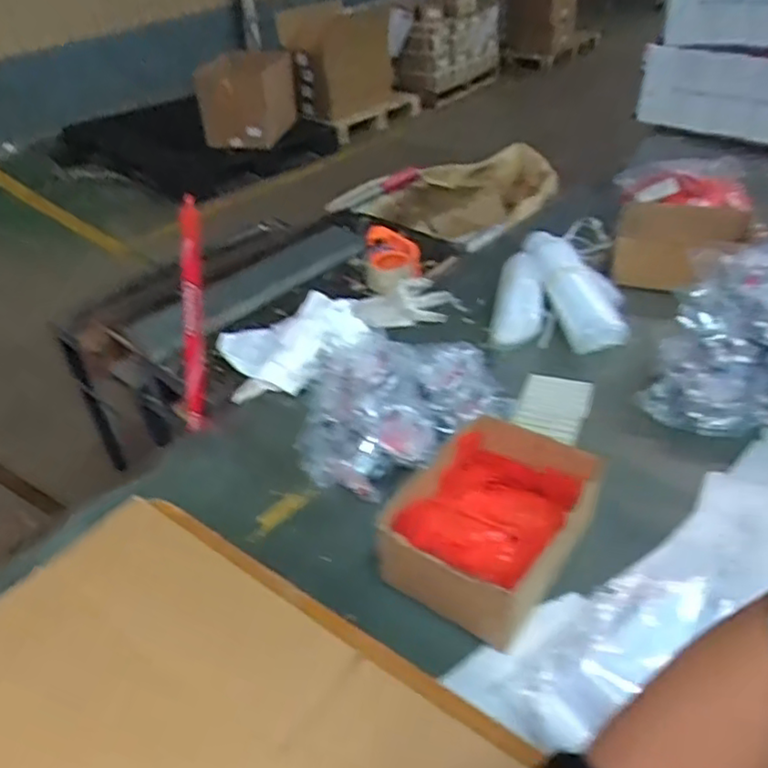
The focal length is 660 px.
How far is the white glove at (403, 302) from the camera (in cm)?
107.1
